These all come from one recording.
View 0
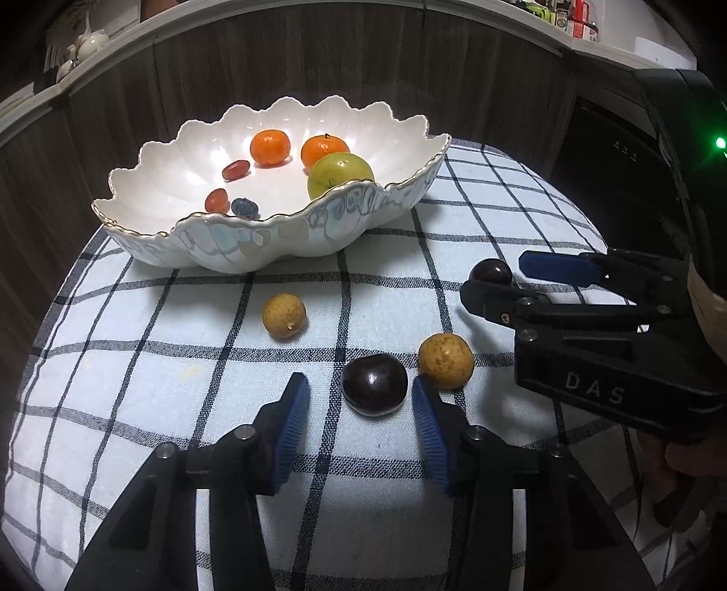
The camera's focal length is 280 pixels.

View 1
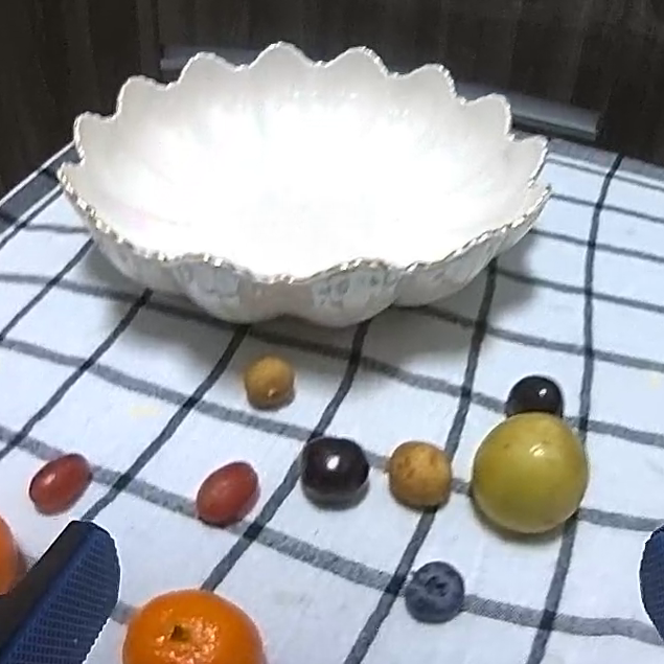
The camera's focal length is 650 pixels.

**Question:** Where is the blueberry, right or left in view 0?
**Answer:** left

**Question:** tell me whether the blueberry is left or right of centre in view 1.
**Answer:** right

